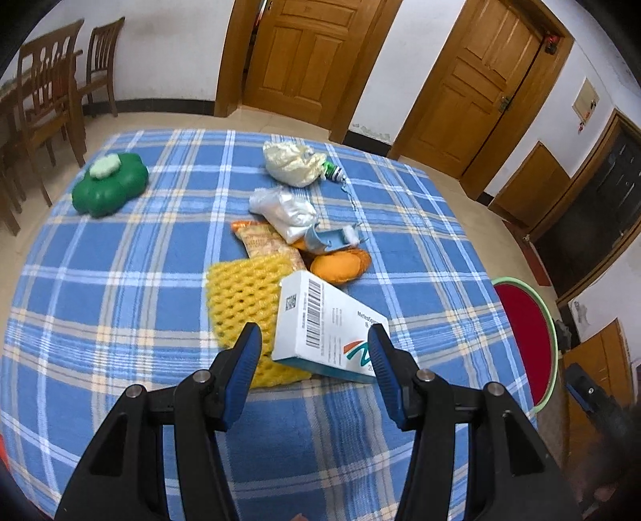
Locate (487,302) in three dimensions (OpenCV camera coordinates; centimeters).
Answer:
(21.0, 4.6, 24.9)

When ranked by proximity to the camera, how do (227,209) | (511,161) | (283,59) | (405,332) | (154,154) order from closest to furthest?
(405,332) → (227,209) → (154,154) → (283,59) → (511,161)

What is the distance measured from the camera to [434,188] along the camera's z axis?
15.18 inches

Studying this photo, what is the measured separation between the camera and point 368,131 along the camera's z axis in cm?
154.0

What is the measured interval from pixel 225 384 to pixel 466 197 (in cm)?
231.7

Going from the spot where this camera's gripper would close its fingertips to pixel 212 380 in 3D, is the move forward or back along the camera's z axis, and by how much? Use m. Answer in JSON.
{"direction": "back", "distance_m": 0.059}

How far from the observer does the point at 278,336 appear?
11.5cm

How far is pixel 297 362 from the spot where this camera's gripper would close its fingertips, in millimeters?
25

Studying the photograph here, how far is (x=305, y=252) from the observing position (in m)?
0.193

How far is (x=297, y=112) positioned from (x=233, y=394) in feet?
6.656

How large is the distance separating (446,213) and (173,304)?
0.374 meters

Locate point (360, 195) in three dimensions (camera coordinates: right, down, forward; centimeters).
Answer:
(5.3, -8.6, 29.4)

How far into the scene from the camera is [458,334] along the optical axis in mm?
207

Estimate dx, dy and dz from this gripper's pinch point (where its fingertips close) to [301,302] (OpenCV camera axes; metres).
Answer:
(-0.008, -0.017, -0.013)

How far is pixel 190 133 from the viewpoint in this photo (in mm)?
289

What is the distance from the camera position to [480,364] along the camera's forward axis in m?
0.192

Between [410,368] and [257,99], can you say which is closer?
[410,368]

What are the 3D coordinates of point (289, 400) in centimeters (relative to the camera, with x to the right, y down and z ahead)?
(-1.8, 8.7, 14.1)

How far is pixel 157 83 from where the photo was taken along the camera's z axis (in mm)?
1164

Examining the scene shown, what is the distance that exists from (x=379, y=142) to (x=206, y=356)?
1.813 m

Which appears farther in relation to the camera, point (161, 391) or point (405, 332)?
point (405, 332)

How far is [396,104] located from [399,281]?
1.630 m

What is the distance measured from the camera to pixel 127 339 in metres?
0.128

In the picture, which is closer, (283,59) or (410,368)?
(410,368)

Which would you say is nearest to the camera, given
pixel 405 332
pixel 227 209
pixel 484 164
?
pixel 405 332

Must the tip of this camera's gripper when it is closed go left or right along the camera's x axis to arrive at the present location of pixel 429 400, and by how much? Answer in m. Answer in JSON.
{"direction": "right", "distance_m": 0.035}

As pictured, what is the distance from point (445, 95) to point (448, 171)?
75.2cm
